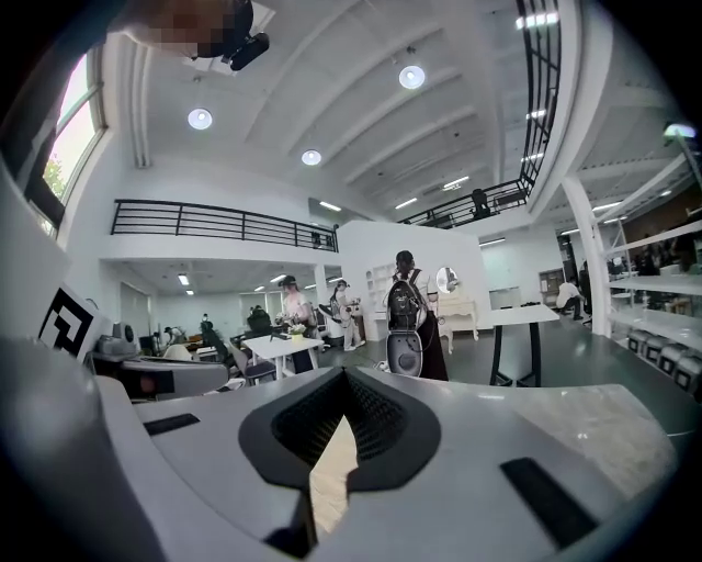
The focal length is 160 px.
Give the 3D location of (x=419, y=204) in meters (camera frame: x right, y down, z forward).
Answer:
(3.640, -4.044, 7.349)

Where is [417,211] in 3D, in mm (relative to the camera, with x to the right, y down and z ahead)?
(3548, -3734, 7482)

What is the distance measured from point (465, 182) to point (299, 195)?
717.5cm

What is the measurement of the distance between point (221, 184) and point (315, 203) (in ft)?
12.397

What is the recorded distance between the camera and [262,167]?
402.8 cm

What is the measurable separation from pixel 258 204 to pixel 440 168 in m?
6.970

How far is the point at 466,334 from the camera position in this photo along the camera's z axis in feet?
9.595

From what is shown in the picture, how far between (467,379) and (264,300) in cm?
707.0

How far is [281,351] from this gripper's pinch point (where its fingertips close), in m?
1.399

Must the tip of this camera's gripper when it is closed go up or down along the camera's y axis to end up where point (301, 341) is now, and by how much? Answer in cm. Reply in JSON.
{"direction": "down", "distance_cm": 51.6}

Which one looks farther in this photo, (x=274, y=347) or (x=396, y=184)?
(x=396, y=184)

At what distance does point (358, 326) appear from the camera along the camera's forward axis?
162.59 inches

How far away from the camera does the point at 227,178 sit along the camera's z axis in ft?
10.965

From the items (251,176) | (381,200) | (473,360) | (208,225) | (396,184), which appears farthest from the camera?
(381,200)

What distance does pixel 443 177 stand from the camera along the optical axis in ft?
19.447

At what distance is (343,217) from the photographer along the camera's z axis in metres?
7.447

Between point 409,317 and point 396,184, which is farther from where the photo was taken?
point 396,184

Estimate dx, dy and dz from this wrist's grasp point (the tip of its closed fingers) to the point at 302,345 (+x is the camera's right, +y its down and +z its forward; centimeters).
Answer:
(-40.6, 50.2, 136.6)

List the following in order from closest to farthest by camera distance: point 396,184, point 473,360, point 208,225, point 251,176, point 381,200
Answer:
point 473,360, point 208,225, point 251,176, point 396,184, point 381,200

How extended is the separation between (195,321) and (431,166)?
10.798 meters

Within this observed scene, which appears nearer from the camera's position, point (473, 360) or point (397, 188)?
point (473, 360)

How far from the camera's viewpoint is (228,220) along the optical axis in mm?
3235

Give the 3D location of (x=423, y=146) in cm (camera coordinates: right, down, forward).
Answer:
(272.4, -490.0, 447.3)

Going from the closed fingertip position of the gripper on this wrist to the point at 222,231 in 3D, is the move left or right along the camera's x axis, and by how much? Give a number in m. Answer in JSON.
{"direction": "left", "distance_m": 2.774}

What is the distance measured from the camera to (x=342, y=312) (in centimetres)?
380.2

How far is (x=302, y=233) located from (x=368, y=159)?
374.4cm

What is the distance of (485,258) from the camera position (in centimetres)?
436.1
